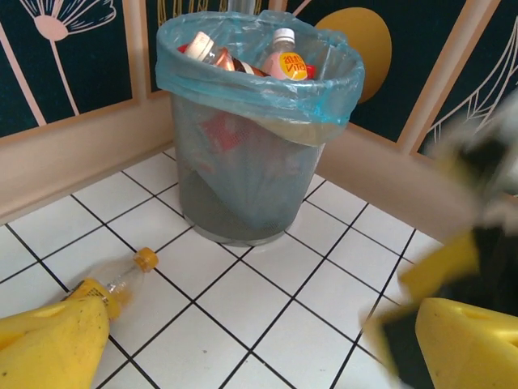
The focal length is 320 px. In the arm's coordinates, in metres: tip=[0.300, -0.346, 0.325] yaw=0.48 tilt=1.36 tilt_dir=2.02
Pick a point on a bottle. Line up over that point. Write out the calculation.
Bottle: pixel (116, 281)
Spot straight below the gripper: below the image
Error right in the image ≈ -0.133 m
Error up in the image ≈ 0.179 m
Image right, in the arm's axes = (cos(yaw), sin(yaw)) = (cos(0.48), sin(0.48)) = (0.887, 0.462)
Image up, in the arm's axes = (-sin(yaw), cos(yaw)) = (-0.462, 0.887)
Move = error right × image right + error up × image up = -0.133 × (0.887, 0.462) + 0.179 × (-0.462, 0.887) = (-0.201, 0.097) m
New position = tip + move = (0.300, -0.346) + (-0.201, 0.097) = (0.099, -0.249) m
Distance to move = √((-0.201)² + 0.097²) = 0.223 m
Already lined up (within 0.02 m)? 0.223 ≥ 0.02, so no
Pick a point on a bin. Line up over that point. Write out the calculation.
Bin: pixel (252, 134)
Spot straight below the gripper: below the image
Error right in the image ≈ 0.004 m
Error up in the image ≈ 0.271 m
Image right, in the arm's axes = (cos(yaw), sin(yaw)) = (cos(0.48), sin(0.48)) = (0.887, 0.462)
Image up, in the arm's axes = (-sin(yaw), cos(yaw)) = (-0.462, 0.887)
Move = error right × image right + error up × image up = 0.004 × (0.887, 0.462) + 0.271 × (-0.462, 0.887) = (-0.122, 0.242) m
New position = tip + move = (0.300, -0.346) + (-0.122, 0.242) = (0.178, -0.104) m
Distance to move = √((-0.122)² + 0.242²) = 0.271 m
Already lined up (within 0.02 m)? 0.271 ≥ 0.02, so no
